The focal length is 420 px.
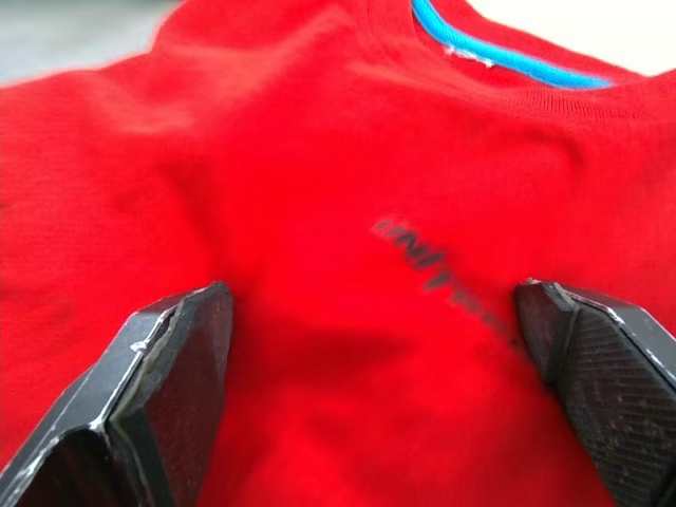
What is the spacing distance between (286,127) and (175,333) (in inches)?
2.44

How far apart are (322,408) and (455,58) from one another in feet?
0.384

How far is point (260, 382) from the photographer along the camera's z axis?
0.305 feet

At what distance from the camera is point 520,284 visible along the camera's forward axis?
0.095m

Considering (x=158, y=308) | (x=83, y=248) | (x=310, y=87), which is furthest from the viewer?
(x=310, y=87)

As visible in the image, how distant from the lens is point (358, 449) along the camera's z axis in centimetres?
8.5

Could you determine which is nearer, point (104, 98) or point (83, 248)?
point (83, 248)

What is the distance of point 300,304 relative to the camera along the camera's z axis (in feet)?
0.309

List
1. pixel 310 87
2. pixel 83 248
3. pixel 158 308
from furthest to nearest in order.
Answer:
pixel 310 87
pixel 83 248
pixel 158 308

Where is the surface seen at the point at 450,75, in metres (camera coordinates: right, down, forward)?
(0.034, -0.053, 0.125)

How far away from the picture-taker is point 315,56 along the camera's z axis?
12.2cm

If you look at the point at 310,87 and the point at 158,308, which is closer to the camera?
the point at 158,308

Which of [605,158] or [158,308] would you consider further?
[605,158]

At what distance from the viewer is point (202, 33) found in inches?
5.33

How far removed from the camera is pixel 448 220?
3.88 inches

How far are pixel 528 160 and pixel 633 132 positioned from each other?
0.030 metres

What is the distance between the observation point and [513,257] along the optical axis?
9.9cm

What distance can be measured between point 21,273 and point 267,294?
5.5 cm

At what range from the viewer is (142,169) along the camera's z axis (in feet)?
0.333

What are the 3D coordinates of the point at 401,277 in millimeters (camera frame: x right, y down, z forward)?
(15, 6, 96)

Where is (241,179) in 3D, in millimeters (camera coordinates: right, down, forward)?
(-24, -18, 102)

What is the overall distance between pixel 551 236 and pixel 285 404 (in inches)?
2.92

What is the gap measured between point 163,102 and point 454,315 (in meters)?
0.097
